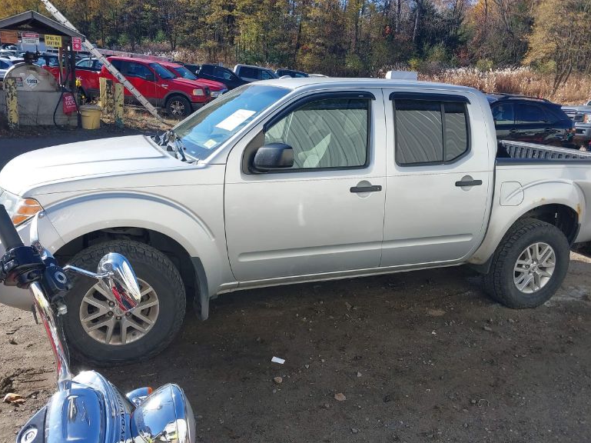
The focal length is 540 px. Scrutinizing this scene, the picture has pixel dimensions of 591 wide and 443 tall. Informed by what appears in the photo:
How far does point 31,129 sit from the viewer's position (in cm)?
1345

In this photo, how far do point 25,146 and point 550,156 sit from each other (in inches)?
412

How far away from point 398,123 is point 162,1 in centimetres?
4273

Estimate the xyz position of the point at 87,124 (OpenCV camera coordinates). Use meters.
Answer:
(-5.49, -2.57, 14.32)

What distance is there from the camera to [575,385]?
3.85 metres

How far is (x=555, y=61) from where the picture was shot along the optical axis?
34263 millimetres

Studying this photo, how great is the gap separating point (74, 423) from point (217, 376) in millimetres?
2310

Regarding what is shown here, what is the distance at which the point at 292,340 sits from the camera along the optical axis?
13.8ft

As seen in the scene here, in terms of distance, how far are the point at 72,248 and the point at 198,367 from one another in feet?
3.87

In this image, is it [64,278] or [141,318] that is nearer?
[64,278]

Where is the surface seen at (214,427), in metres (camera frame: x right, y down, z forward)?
(-0.48, 1.20, 3.17)

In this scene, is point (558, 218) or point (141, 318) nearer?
point (141, 318)

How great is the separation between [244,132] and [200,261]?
3.13 feet

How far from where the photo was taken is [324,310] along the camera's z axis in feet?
15.5

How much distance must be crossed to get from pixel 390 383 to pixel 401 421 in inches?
15.7

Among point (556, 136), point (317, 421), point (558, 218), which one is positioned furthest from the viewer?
point (556, 136)

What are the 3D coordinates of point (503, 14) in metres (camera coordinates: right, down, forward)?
(16.45, -16.30, 43.08)

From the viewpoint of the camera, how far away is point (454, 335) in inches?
175

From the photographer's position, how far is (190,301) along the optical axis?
465 cm

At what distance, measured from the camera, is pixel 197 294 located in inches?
153

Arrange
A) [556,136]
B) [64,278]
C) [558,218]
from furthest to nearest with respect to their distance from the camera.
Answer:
1. [556,136]
2. [558,218]
3. [64,278]

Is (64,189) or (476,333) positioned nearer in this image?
(64,189)

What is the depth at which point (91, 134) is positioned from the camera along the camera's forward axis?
1374 cm
